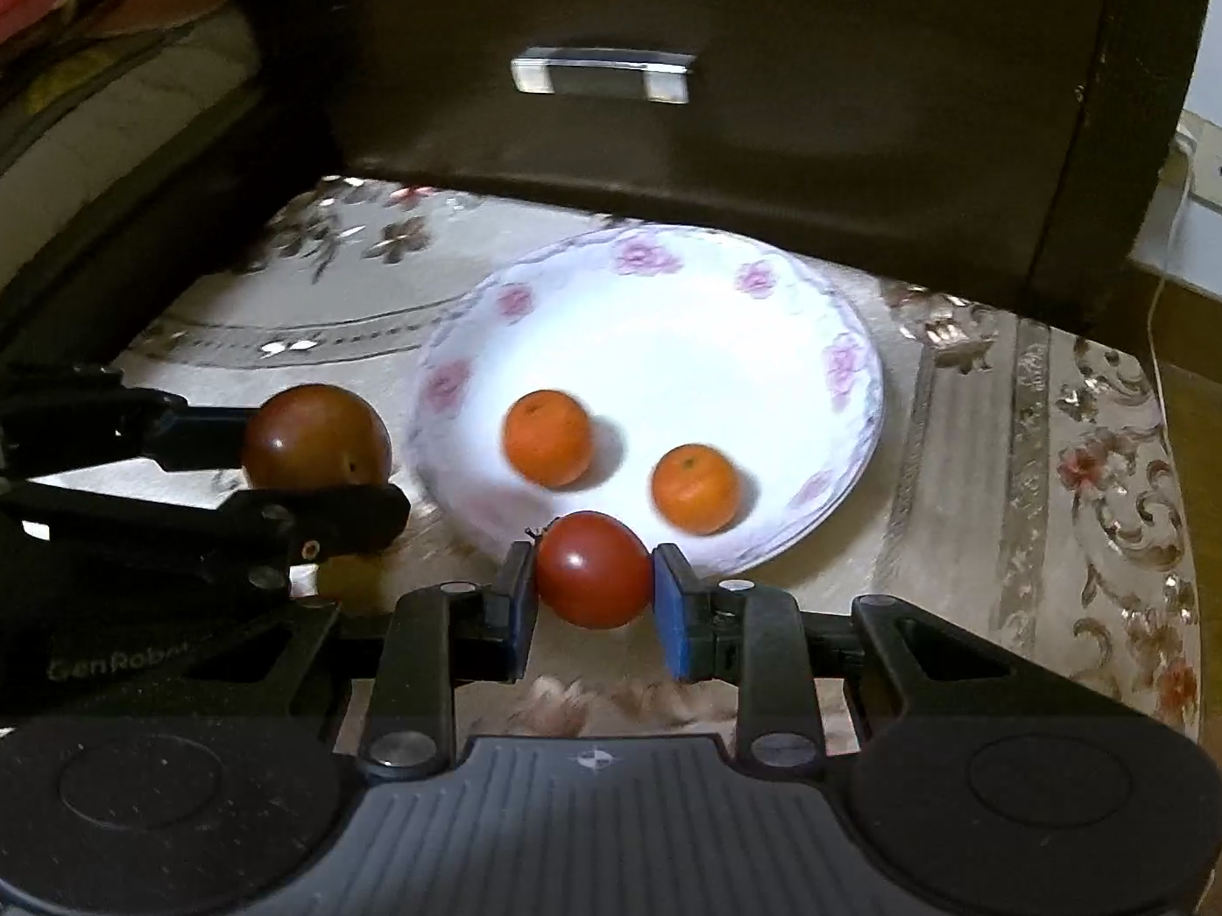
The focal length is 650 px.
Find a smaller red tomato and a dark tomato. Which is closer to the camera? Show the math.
Smaller red tomato: at (593, 571), depth ~ 12.8 cm
Dark tomato: at (317, 435), depth ~ 15.4 cm
Compare the depths: 12.8 < 15.4
Answer: smaller red tomato
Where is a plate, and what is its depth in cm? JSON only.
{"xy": [682, 354], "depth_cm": 27.6}
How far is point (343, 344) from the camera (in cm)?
31.7
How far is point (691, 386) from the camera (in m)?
0.264
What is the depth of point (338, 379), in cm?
30.0
